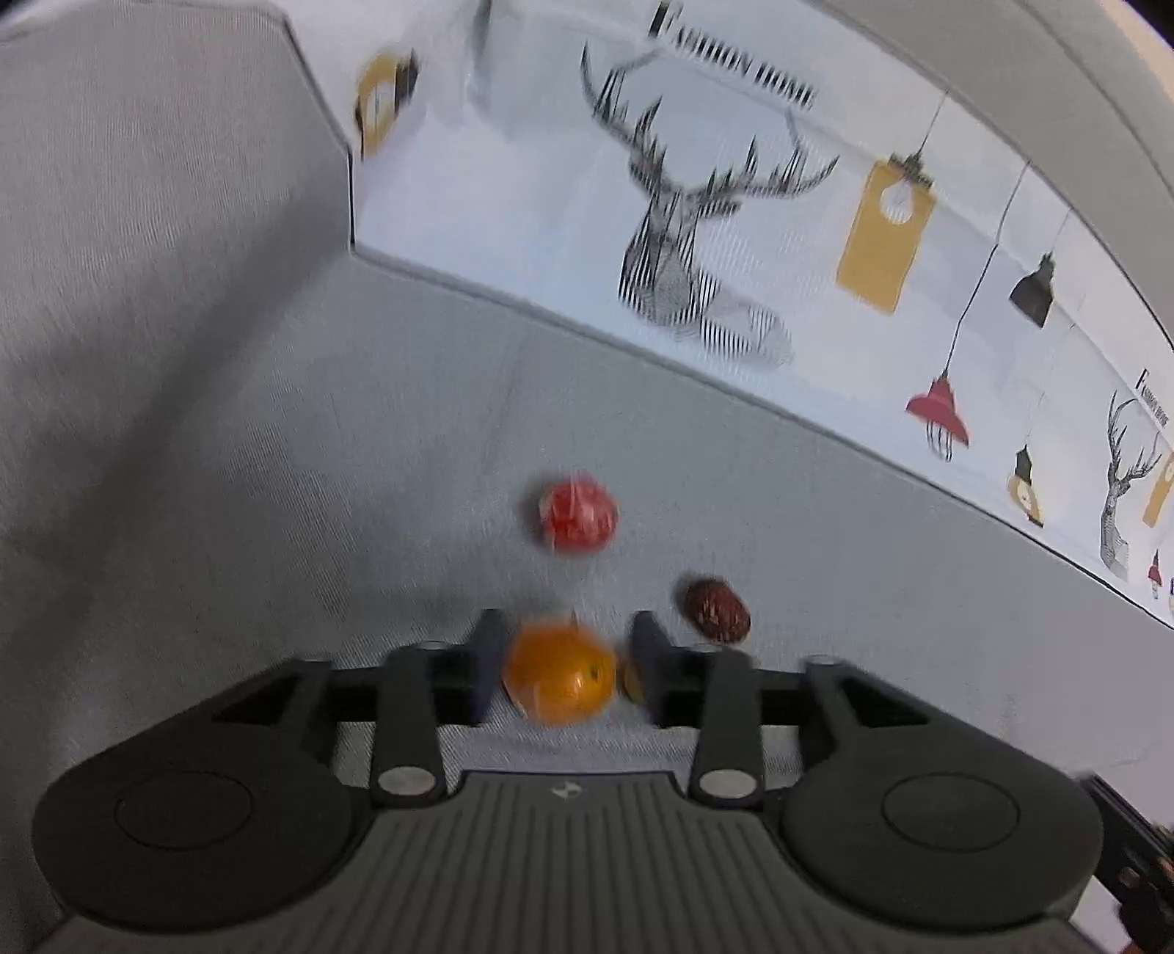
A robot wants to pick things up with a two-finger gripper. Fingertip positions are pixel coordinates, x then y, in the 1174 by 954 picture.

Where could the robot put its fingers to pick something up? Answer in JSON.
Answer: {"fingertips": [[525, 484], [616, 568]]}

